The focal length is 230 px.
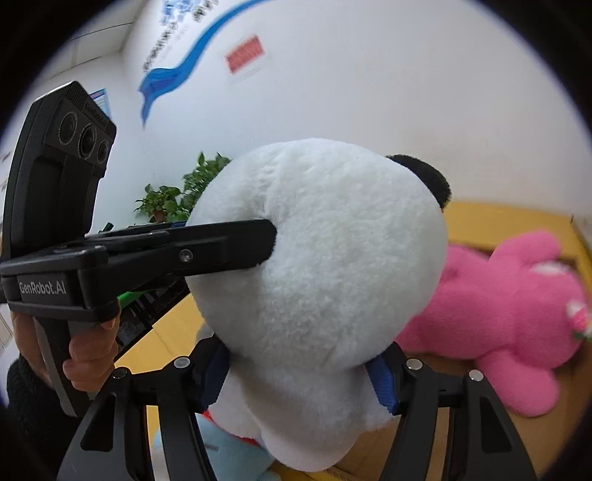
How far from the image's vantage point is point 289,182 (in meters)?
0.080

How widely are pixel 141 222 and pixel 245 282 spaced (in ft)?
8.048

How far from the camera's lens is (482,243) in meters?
0.408

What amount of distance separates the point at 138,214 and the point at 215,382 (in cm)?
245.4

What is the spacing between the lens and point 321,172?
79 millimetres

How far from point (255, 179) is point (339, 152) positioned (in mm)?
35

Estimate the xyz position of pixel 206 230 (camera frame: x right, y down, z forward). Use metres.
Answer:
(-0.033, -0.009, 0.077)

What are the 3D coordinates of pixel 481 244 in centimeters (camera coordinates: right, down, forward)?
(43.2, -2.9, 40.7)

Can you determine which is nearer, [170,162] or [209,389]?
[209,389]

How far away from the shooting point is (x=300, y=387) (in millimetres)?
85

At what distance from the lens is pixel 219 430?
170 mm

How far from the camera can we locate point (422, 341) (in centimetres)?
23.8

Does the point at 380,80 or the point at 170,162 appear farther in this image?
the point at 170,162

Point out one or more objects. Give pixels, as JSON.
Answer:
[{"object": "blue plush", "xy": [222, 455]}, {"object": "potted plant", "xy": [175, 192]}, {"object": "pink plush", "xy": [495, 307]}]

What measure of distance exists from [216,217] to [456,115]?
0.742 m

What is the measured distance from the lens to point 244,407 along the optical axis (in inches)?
3.85

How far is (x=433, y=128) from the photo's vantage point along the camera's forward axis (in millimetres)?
525

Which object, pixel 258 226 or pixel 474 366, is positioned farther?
pixel 474 366
